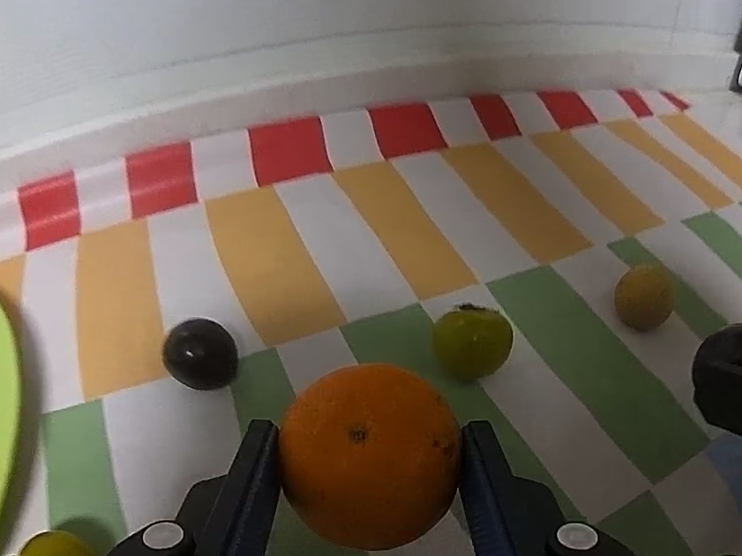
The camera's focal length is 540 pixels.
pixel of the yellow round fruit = (642, 296)
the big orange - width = 0.04 metres
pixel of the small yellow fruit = (58, 550)
